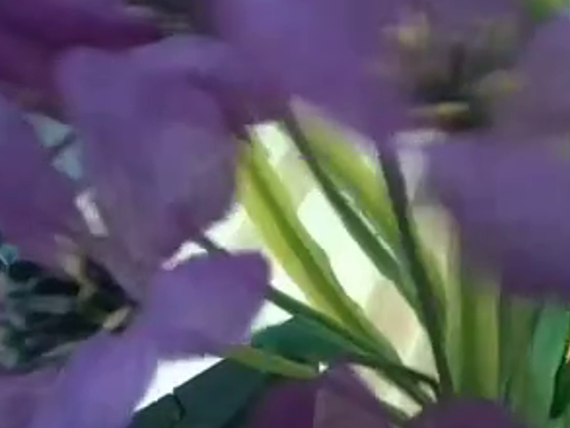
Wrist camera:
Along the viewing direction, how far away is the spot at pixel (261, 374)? 8.2 centimetres
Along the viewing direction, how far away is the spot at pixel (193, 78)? 8.8 centimetres
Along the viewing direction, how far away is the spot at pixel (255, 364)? 8.5 centimetres
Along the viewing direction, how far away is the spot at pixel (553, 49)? 8.1 centimetres
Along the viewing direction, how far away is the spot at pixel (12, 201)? 9.8 centimetres
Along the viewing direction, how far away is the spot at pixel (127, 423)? 7.1 centimetres
